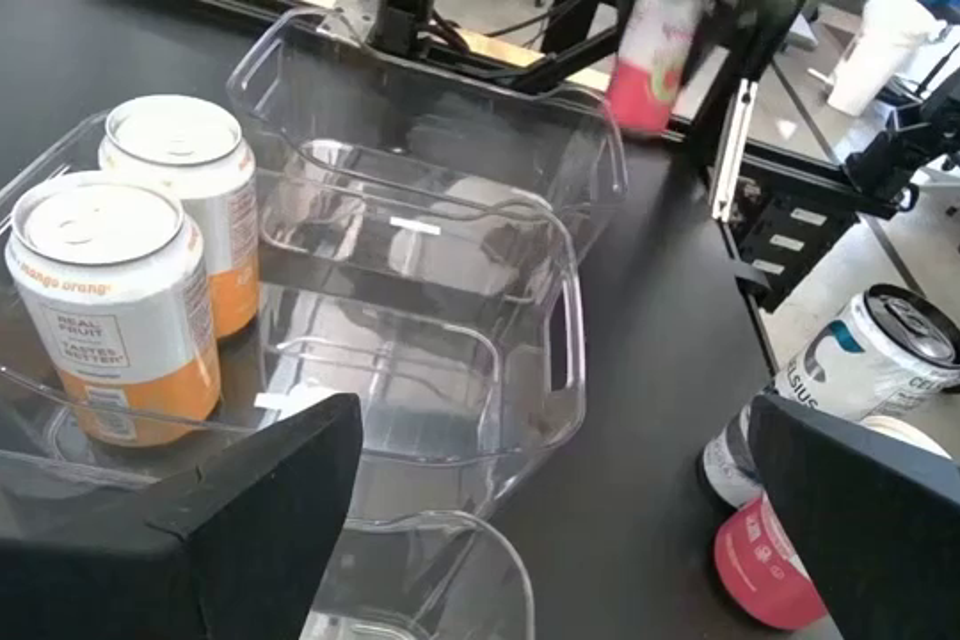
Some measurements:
<question>A vertical partition drawn in the image halfway between the white can at (x=107, y=242) and the silver-topped can at (x=886, y=354) splits the picture in two. Which part holds the white can at (x=107, y=242): right or left?
A) right
B) left</question>
<answer>B</answer>
<question>With x increasing to the right across the image, is the x-coordinate of the silver-topped can at (x=886, y=354) less than that of the white can at (x=107, y=242)?
A) no
B) yes</question>
<answer>A</answer>
